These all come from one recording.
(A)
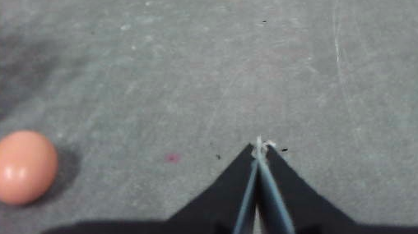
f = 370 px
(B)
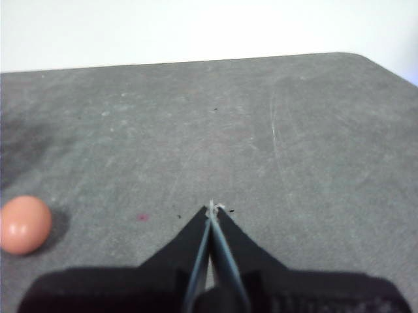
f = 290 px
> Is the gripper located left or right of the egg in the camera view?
right
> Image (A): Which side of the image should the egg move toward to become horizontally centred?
right
